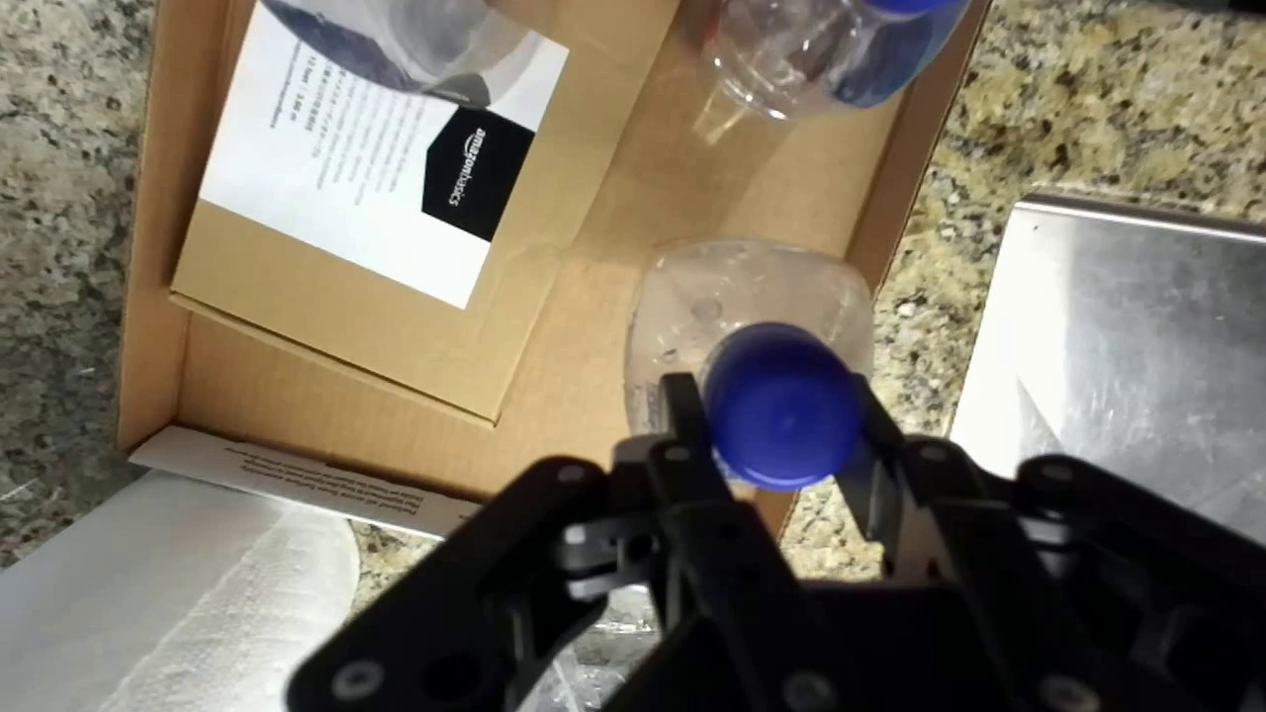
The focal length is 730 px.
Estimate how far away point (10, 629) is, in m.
0.254
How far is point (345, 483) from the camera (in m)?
0.392
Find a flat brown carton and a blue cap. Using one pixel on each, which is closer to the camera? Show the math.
Flat brown carton: at (327, 326), depth ≈ 35.8 cm
Blue cap: at (791, 426), depth ≈ 14.8 cm
Compare the depths: 14.8 < 35.8
Closer to the camera: blue cap
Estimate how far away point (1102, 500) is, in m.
0.114
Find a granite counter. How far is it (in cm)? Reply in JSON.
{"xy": [68, 227], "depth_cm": 36.4}
